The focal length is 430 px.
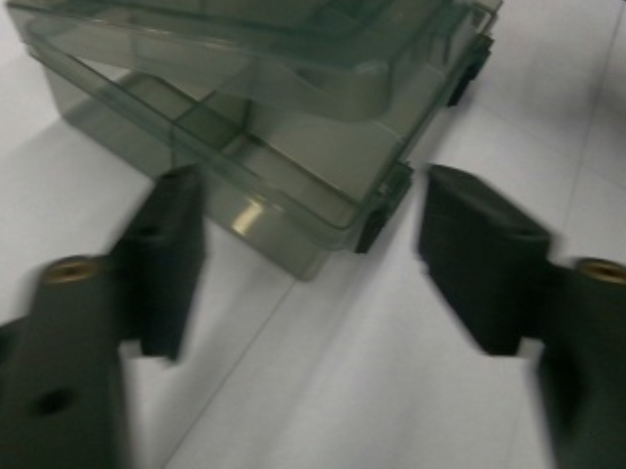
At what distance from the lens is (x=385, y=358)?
0.500ft

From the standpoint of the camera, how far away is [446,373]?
0.16 meters

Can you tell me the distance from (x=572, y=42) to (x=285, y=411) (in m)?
0.34

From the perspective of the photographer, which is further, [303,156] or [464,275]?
[303,156]

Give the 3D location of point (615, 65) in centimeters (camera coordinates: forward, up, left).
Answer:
(32.1, 12.2, -21.9)

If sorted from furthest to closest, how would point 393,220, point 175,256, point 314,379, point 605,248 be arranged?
point 605,248 > point 393,220 > point 314,379 > point 175,256

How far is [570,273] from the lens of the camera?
0.08 meters

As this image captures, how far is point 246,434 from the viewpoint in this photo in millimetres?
127

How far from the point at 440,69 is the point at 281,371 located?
138 millimetres

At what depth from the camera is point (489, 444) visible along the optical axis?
0.479ft

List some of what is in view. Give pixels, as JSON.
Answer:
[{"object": "black latch", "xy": [381, 207]}]

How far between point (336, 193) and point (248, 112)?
51 millimetres

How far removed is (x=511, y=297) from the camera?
0.08 m

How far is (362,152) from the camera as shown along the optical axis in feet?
0.54

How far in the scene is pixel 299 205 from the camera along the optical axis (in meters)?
0.12

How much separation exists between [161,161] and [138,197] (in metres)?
0.02

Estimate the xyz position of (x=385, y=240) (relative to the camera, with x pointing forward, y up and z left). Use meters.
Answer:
(0.181, -0.002, -0.030)
